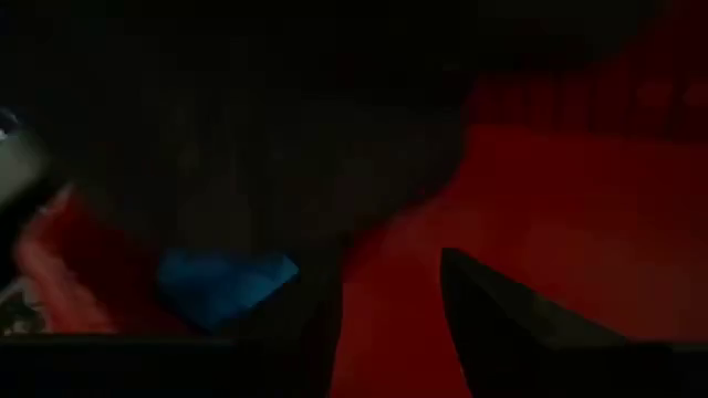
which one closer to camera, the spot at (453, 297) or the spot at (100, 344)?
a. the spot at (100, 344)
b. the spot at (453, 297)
a. the spot at (100, 344)

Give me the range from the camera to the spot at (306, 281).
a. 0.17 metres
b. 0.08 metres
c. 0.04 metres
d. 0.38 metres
b. 0.08 metres

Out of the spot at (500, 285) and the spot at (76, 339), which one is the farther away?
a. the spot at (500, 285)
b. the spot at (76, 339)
a. the spot at (500, 285)

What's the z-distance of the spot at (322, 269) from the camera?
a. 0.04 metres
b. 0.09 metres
b. 0.09 metres

